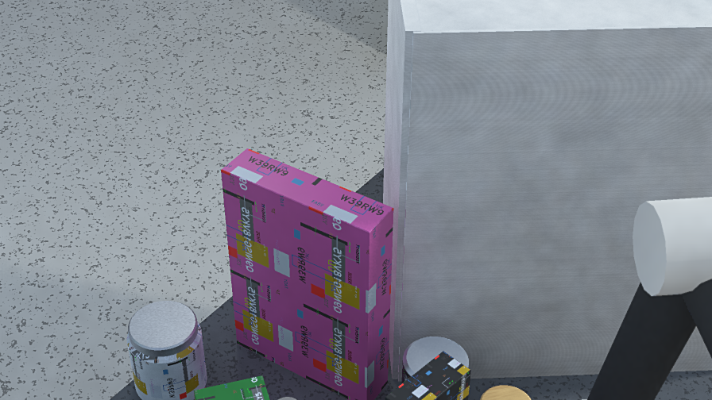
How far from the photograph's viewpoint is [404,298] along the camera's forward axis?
1.251m

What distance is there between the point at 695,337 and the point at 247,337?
54.7 centimetres

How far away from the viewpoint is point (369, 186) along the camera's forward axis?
5.369 feet

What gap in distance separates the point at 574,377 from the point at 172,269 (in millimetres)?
1328

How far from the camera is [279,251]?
1.231 metres

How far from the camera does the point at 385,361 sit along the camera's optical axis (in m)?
1.301

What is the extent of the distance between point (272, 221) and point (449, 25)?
12.25 inches

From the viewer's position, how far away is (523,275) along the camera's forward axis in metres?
1.236

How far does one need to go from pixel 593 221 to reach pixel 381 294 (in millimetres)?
245

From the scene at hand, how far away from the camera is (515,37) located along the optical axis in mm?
1037

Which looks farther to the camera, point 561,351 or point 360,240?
point 561,351

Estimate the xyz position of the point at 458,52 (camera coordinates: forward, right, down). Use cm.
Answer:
(104.5, 9.8, -14.1)

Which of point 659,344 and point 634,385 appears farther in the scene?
point 634,385

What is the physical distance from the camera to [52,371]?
2243 mm

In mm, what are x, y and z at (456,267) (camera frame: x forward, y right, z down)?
(1223, 112, 75)

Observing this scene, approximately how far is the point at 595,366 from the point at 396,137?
40.4 centimetres

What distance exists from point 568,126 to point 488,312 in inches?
10.63

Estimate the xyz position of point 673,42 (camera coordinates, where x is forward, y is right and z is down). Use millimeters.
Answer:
(1050, 305, -151)

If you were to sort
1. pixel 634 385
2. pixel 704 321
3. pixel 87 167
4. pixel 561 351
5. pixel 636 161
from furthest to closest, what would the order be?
pixel 87 167
pixel 561 351
pixel 636 161
pixel 634 385
pixel 704 321

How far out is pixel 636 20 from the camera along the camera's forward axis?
1.050 m

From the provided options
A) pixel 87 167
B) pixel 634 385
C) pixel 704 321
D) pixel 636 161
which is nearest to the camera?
pixel 704 321

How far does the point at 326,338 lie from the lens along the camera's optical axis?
1271 mm
